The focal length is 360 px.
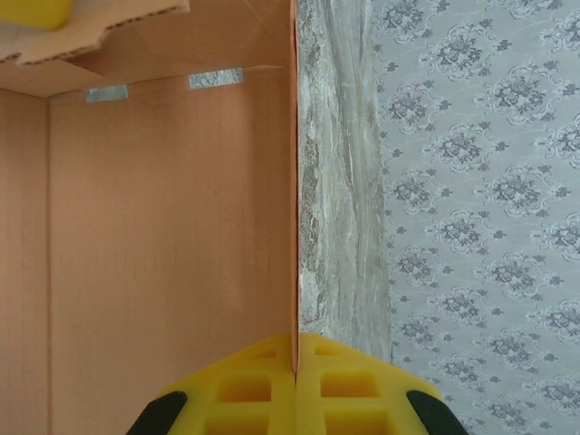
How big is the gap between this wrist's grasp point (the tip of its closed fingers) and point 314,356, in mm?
17

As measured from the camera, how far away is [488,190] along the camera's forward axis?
0.459 meters

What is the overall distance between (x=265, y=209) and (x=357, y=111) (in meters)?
0.315

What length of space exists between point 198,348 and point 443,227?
1.452 ft

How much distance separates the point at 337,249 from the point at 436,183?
0.675 feet

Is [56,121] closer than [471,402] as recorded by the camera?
Yes

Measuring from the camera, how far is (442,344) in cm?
55.5

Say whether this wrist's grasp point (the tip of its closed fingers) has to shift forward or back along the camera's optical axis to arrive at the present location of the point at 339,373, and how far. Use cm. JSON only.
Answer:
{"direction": "back", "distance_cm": 2.2}

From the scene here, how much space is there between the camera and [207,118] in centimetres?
13.9

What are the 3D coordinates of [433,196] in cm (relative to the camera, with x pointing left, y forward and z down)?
(-20.0, 49.6, -3.1)

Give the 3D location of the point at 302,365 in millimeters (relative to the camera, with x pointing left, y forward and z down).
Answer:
(-2, 73, 31)

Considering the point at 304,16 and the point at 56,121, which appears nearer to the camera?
the point at 56,121

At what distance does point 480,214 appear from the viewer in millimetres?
472

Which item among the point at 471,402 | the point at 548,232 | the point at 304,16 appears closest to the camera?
the point at 304,16

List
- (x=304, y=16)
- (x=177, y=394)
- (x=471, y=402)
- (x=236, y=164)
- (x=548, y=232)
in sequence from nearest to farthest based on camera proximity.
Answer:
(x=177, y=394) → (x=236, y=164) → (x=304, y=16) → (x=548, y=232) → (x=471, y=402)

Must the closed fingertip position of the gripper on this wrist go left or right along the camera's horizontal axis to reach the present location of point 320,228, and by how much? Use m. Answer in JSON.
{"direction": "right", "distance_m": 0.027}

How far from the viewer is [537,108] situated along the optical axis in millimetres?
409

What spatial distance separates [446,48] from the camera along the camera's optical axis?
0.436 meters

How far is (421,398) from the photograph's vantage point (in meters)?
0.061

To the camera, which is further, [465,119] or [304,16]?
[465,119]

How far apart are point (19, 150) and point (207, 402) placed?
0.136m

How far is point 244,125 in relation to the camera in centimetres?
13.7

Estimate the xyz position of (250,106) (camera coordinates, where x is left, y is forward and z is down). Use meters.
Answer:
(0.016, 0.136, -0.043)

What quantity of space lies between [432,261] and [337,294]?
0.216 metres

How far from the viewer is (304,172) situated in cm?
31.4

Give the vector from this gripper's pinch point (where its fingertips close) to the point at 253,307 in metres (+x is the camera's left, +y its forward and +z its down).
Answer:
(0.016, 0.044, -0.001)

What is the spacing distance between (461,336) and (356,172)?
32.1 centimetres
